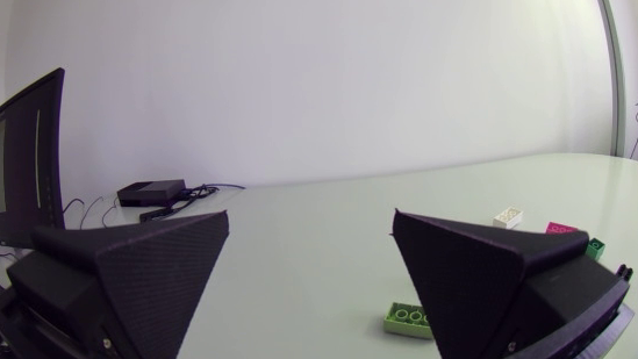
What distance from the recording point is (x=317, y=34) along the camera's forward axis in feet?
2.246

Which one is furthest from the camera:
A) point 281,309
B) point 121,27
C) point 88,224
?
point 121,27

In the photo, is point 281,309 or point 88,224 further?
point 88,224

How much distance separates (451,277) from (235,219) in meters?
0.591

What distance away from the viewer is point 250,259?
0.434 m

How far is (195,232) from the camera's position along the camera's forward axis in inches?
3.16

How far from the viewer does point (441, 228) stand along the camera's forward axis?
77mm

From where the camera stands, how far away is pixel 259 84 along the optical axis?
0.737 metres

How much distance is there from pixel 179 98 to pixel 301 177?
48.2 cm

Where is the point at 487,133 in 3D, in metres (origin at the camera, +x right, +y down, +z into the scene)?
(0.569, -0.139, 0.748)

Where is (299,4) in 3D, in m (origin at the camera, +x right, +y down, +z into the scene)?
(-0.055, -0.514, 0.655)

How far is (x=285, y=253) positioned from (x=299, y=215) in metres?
0.160

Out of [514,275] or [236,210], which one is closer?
[514,275]

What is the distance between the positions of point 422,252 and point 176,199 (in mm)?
812

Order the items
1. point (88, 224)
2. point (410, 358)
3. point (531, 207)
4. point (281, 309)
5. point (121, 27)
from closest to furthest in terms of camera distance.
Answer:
point (410, 358), point (281, 309), point (531, 207), point (88, 224), point (121, 27)

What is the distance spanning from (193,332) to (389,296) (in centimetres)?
25.2

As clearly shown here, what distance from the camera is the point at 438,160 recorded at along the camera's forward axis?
786 mm

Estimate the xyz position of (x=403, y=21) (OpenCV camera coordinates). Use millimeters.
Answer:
(262, -463, 659)

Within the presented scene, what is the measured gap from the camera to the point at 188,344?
0.797 ft

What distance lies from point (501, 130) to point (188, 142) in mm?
1068

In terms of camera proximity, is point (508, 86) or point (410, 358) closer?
point (410, 358)

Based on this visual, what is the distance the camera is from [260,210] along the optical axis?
2.092ft

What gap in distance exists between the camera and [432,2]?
630 millimetres
